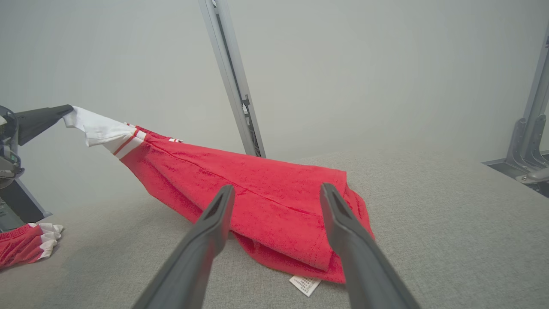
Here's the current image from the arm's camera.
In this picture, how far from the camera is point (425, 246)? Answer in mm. about 217 millimeters
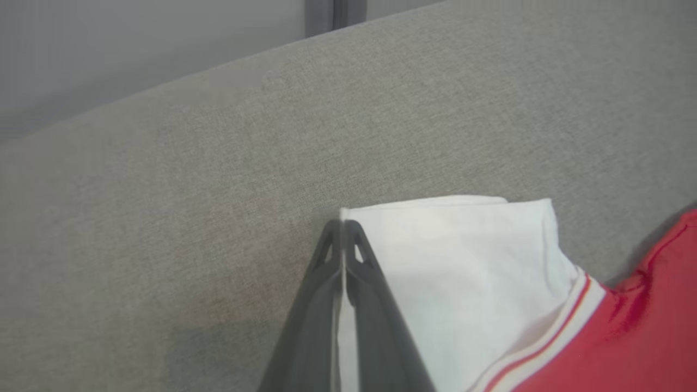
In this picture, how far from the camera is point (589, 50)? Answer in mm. about 216 millimeters
